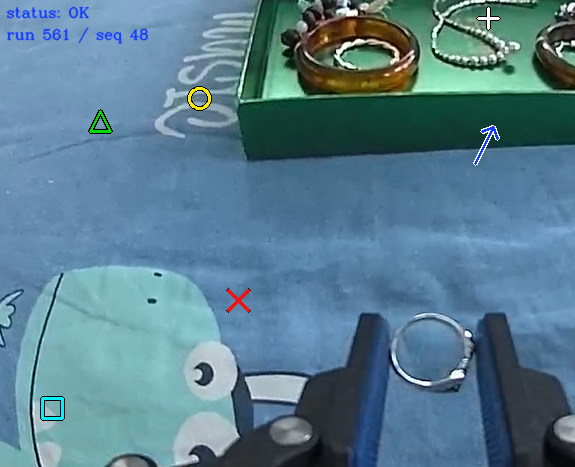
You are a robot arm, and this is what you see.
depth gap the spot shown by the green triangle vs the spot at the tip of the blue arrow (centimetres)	6
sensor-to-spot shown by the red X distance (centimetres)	22
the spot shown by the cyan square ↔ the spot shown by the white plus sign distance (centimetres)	36
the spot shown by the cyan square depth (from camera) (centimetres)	20
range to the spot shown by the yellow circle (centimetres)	31
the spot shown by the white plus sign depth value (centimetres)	35
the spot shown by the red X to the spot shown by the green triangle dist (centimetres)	16
